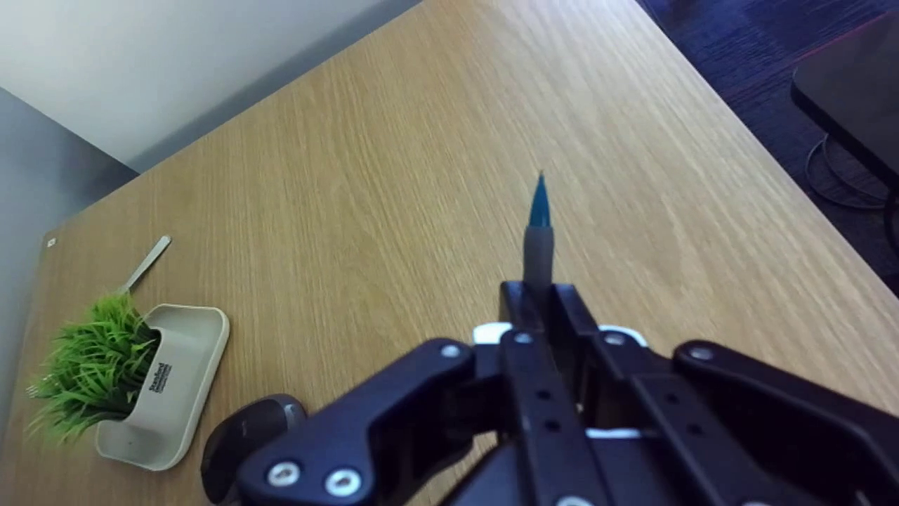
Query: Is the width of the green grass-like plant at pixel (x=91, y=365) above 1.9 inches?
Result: yes
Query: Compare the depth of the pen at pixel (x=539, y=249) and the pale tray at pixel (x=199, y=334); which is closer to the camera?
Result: the pen
